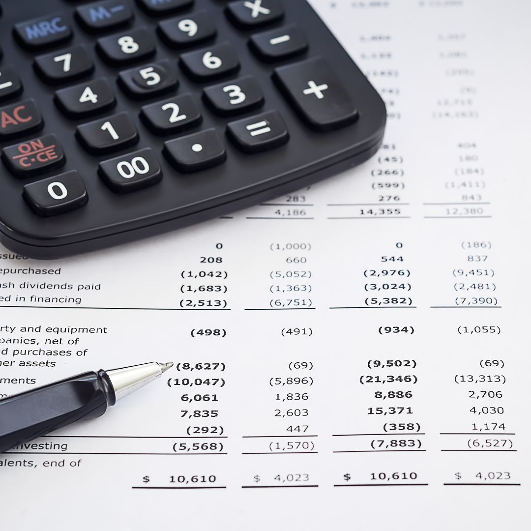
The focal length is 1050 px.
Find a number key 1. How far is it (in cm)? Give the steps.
Position in the image: (107, 133)
Endpoints: (78, 139), (136, 129)
Size in the image = √((136 - 78)² + (139 - 129)²) = 59 px
True size ≈ 1.3 cm
Depth = focal length · true size / size in the image = 1050 · 1.3 / 59 = 23.1 cm
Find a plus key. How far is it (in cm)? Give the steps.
Position in the image: (317, 94)
Endpoints: (280, 66), (351, 123)
Size in the image = √((351 - 280)² + (123 - 66)²) = 91 px
True size ≈ 2.0 cm
Depth = focal length · true size / size in the image = 1050 · 2.0 / 91 = 23.1 cm
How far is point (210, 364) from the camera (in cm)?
21.6
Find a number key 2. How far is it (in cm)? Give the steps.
Position in the image: (171, 114)
Endpoints: (141, 119), (199, 110)
Size in the image = √((199 - 141)² + (119 - 110)²) = 59 px
True size ≈ 1.3 cm
Depth = focal length · true size / size in the image = 1050 · 1.3 / 59 = 23.1 cm
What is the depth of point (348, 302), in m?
0.224
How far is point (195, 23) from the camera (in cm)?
24.9
